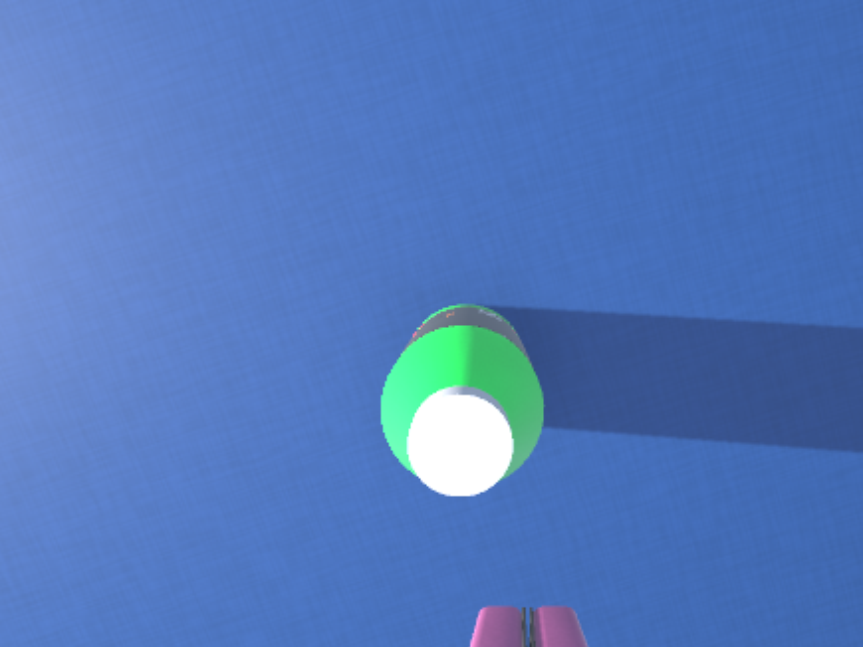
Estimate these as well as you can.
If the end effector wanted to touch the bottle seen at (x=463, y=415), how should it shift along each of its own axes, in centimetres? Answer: left by 1.6, up by 2.6, forward by 8.0
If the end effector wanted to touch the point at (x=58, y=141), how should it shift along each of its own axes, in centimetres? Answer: left by 20.2, up by 11.7, forward by 22.3
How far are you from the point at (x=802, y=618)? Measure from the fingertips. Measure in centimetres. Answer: 30.2
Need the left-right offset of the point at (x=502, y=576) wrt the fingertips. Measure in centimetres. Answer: left by 0.6
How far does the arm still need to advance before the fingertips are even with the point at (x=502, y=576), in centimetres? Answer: 23.2
